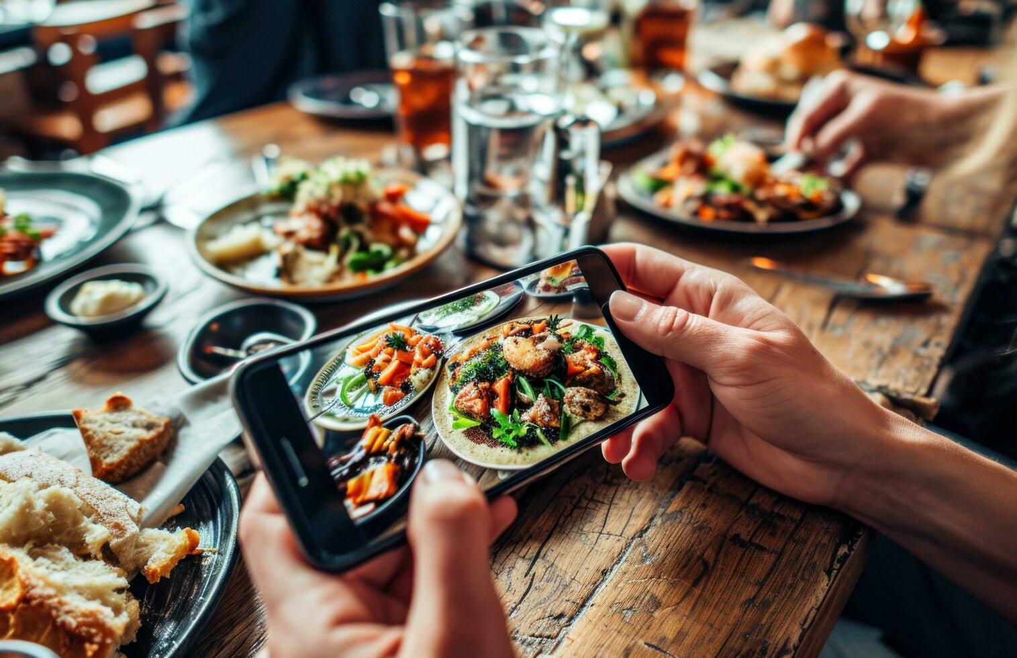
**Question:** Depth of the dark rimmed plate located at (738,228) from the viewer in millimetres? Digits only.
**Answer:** 688

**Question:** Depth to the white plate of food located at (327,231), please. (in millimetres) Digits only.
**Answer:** 676

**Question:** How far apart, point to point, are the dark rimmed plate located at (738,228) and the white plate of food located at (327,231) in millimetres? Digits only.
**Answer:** 372

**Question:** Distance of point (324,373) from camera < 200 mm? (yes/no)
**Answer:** No

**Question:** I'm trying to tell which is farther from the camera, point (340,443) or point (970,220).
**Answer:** point (970,220)

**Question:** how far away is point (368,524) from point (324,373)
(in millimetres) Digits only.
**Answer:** 80

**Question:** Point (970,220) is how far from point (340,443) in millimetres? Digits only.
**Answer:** 688

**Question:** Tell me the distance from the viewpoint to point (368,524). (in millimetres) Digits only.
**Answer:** 375

